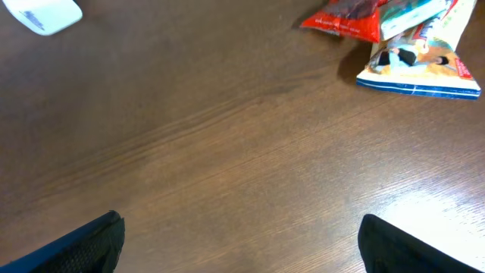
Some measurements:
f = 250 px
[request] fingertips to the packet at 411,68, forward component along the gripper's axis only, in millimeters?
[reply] Roughly 239 millimeters.
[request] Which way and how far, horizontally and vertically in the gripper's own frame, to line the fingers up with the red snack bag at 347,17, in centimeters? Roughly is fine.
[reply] The sideways and vertical offset from the gripper's axis to the red snack bag at 347,17 is 14 centimeters right and 8 centimeters up.
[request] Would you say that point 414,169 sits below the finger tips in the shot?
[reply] No.
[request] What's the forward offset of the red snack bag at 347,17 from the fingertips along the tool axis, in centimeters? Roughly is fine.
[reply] 29 centimeters more.
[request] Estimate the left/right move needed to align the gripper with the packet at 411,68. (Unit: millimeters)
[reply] 211 millimeters right.
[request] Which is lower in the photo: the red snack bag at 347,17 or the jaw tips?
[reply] In the photo, the jaw tips appear lower than the red snack bag at 347,17.
